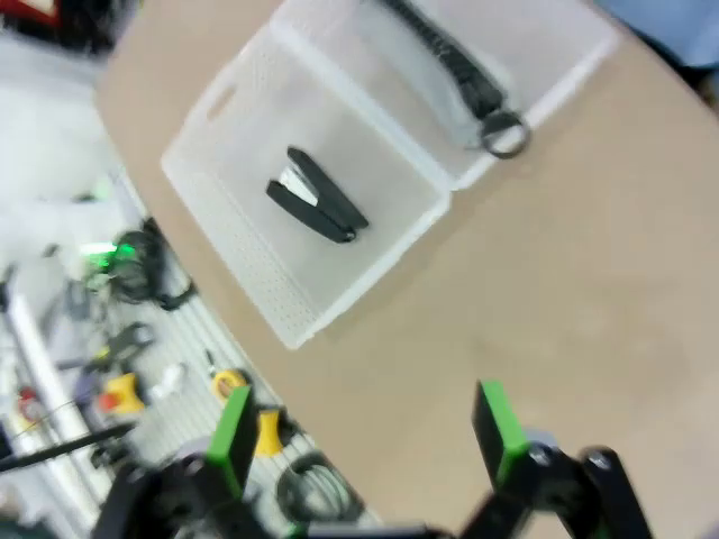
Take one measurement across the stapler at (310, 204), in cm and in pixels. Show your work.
Actual span ≈ 5.5 cm
Edges: (296, 218), (333, 182)
Span in pixels = sqrt((333 - 296)^2 + (218 - 182)^2) = 52 px
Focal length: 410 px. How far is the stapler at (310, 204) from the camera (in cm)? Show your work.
Depth = focal length * actual span / span in pixels = 410 * 5.5 / 52 = 43.4 cm
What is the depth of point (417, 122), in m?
0.404
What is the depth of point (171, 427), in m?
0.766
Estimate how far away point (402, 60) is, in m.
0.405
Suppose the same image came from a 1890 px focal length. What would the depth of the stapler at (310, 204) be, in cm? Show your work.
Depth = focal length * actual span / span in pixels = 1890 * 5.5 / 52 = 199.9 cm
